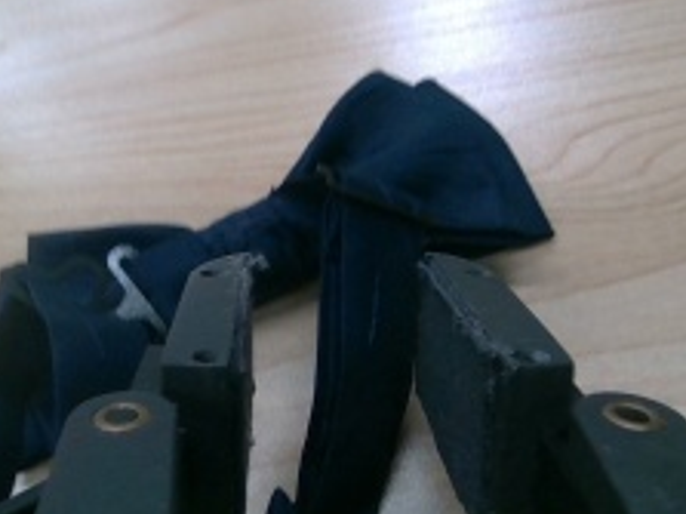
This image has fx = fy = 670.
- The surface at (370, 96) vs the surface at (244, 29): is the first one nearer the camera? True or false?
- true
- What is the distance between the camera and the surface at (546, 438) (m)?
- 0.074 m
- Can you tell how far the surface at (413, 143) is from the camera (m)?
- 0.140 m
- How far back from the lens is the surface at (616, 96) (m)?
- 0.164 m
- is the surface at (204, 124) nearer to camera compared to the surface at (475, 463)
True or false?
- false
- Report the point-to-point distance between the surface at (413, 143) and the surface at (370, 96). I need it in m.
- 0.016 m
